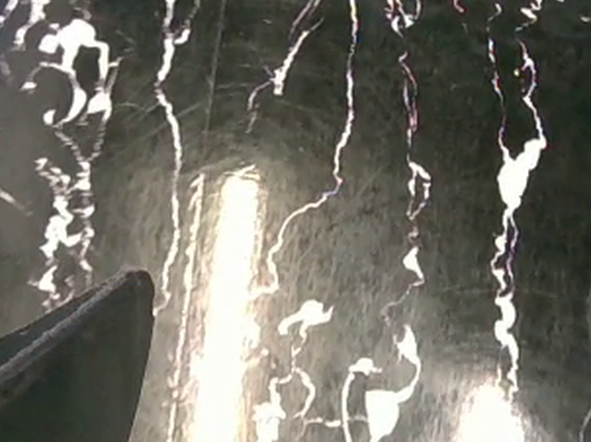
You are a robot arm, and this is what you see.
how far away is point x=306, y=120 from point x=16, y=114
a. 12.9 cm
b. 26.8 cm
a
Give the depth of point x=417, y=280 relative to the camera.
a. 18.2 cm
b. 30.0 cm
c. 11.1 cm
b
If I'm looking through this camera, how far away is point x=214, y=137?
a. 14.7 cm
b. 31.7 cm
b
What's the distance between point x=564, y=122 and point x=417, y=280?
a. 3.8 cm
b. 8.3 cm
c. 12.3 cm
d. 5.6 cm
b
